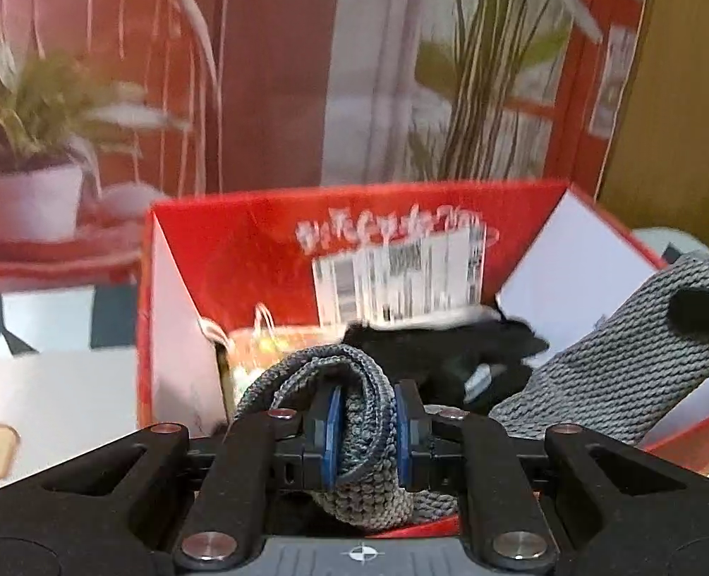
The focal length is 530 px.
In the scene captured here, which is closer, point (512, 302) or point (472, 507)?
point (472, 507)

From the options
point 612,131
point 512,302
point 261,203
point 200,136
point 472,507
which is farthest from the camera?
point 612,131

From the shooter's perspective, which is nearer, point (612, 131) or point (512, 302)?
point (512, 302)

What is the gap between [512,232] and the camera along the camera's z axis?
37.8cm

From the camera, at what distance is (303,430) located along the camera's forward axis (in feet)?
0.342

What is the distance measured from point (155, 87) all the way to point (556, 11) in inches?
17.01

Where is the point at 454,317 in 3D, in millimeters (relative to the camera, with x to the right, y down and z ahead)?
(76, 23, 393)

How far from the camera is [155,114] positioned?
46.4 cm

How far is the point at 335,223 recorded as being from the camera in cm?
33.2

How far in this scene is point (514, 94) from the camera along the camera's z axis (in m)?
0.547

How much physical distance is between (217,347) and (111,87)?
277 millimetres

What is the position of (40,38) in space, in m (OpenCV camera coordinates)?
(-0.290, -0.224, 0.378)

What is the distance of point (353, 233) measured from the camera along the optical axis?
339 mm

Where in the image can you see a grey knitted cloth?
[621, 368]

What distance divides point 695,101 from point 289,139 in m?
0.519

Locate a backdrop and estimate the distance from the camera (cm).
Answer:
(163, 0), 39.6 cm

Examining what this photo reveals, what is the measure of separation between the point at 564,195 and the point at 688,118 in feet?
1.229

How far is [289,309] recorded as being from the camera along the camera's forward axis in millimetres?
357

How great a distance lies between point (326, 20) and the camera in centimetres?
45.1
